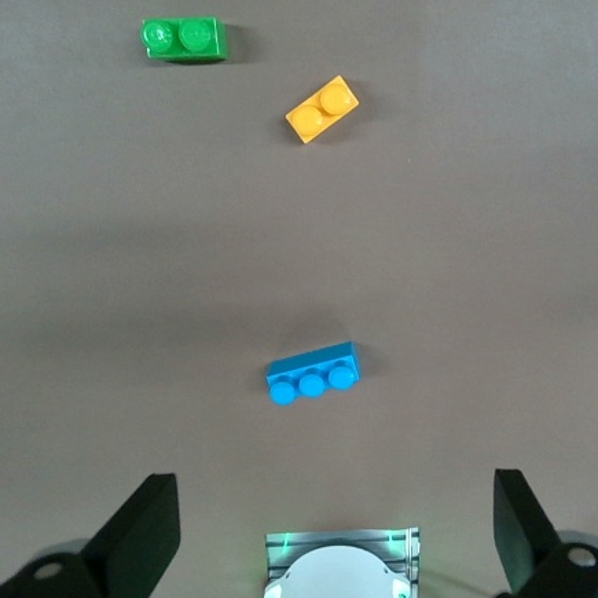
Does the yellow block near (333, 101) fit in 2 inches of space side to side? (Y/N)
Y.
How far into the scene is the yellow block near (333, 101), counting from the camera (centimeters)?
46.9 centimeters.
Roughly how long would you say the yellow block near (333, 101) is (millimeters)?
61 millimeters.
